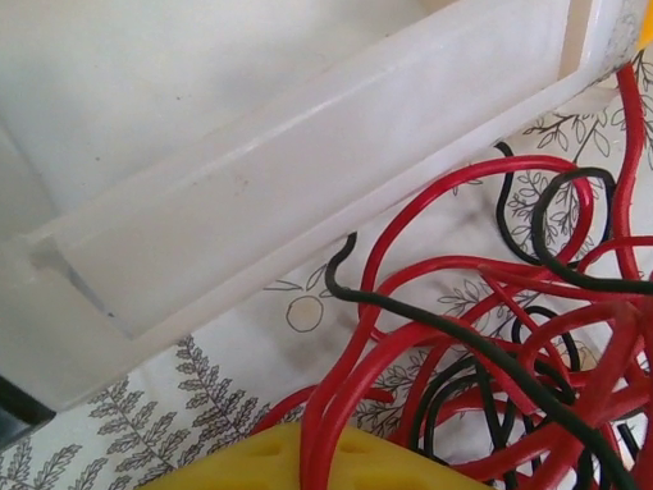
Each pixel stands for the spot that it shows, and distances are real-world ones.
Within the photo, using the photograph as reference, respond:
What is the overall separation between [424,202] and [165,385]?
0.225 ft

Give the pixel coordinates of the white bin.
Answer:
(310, 189)

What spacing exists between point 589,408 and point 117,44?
0.115 m

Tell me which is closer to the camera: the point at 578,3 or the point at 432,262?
the point at 578,3

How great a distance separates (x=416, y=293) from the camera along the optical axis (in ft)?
0.383

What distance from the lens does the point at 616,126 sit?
134 mm

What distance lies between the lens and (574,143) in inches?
5.14

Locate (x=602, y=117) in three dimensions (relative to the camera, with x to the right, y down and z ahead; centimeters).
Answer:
(7.1, -3.3, 13.3)

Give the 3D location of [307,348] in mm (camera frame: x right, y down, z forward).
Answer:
(-4, 23, 110)

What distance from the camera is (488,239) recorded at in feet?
0.401

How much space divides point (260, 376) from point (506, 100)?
0.073m

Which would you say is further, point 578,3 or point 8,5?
point 8,5

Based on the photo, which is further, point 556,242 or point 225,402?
point 556,242

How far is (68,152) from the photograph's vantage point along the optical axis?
105mm

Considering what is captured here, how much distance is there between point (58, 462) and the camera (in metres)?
0.097

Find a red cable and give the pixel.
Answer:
(328, 401)

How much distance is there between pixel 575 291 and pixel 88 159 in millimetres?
109

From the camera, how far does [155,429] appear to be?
10.2 centimetres

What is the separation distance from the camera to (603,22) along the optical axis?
0.088 meters
